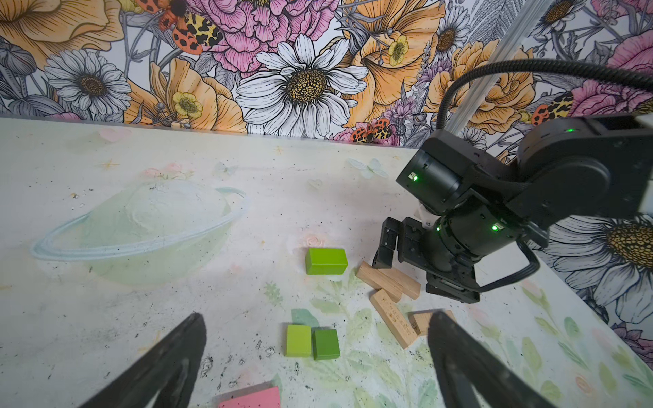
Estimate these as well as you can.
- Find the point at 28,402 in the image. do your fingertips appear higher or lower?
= Higher.
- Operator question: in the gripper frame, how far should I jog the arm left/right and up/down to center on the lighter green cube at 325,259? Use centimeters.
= right by 1.4; down by 15.3
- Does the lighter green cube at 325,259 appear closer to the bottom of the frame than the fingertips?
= No.
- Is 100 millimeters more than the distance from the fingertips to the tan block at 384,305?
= No.
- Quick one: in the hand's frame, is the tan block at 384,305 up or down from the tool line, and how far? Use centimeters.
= down by 20.4
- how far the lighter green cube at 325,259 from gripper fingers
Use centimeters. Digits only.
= 26.4
